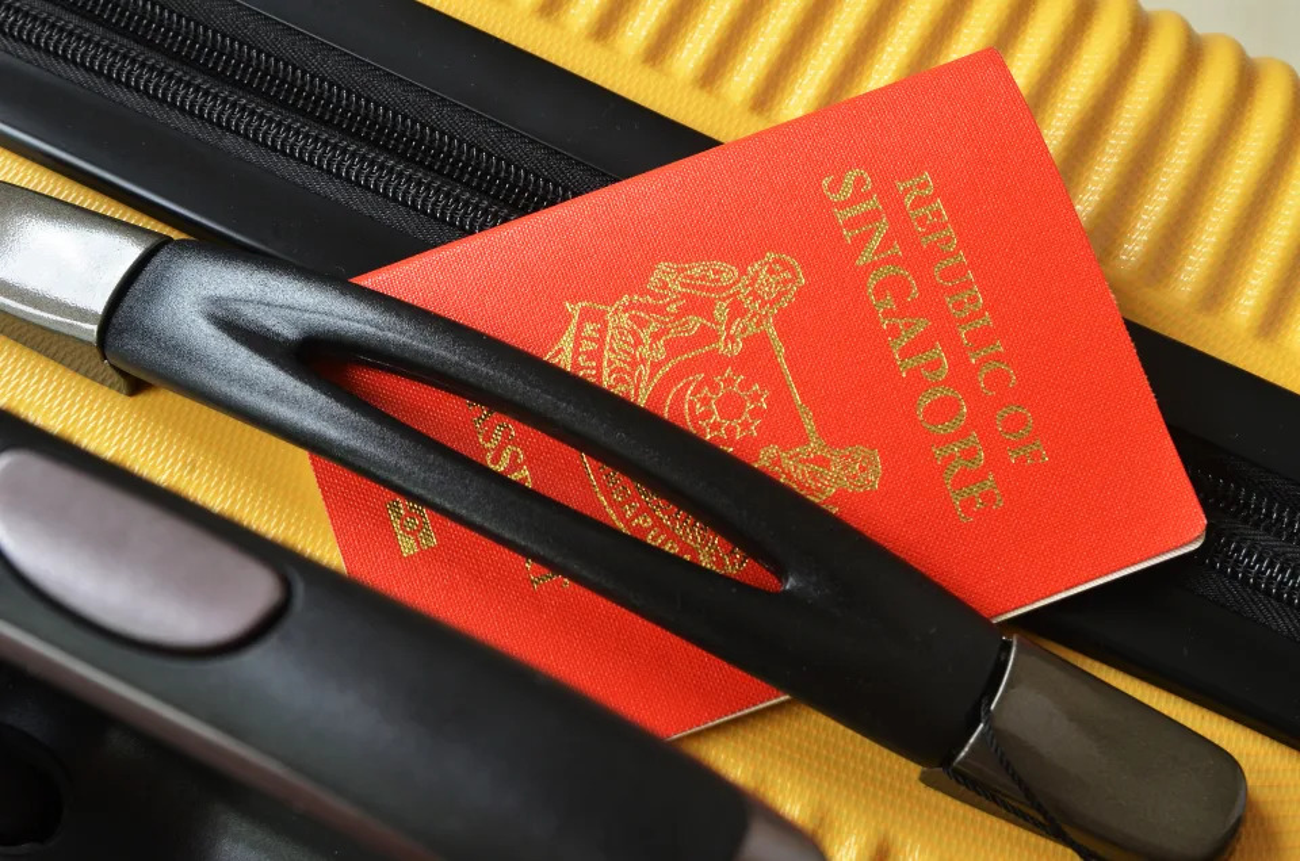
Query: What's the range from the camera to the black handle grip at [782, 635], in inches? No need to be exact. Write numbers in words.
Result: Nine inches.
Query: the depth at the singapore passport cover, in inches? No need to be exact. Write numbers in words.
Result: Ten inches.
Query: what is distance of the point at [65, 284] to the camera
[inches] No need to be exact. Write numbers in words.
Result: Ten inches.
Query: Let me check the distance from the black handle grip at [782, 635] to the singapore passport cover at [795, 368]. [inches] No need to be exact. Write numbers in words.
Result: Two inches.
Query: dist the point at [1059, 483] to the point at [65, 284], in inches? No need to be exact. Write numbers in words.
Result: Six inches.
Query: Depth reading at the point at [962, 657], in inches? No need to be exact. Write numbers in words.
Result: Nine inches.
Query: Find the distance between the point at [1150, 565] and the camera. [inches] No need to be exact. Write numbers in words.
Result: Ten inches.
